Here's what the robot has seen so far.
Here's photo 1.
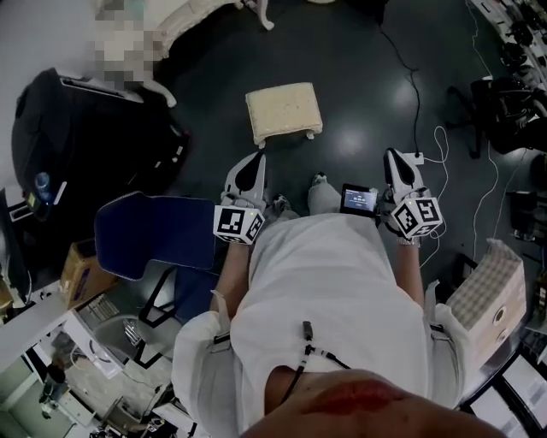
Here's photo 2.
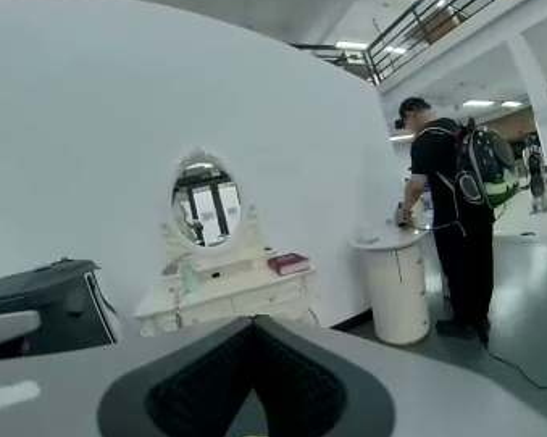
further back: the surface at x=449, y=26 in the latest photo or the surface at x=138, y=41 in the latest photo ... The surface at x=449, y=26 in the latest photo.
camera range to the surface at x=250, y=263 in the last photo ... 1.53m.
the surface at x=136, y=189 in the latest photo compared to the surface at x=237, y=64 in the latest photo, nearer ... The surface at x=136, y=189 in the latest photo.
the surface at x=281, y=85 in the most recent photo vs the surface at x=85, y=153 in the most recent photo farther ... The surface at x=281, y=85 in the most recent photo.
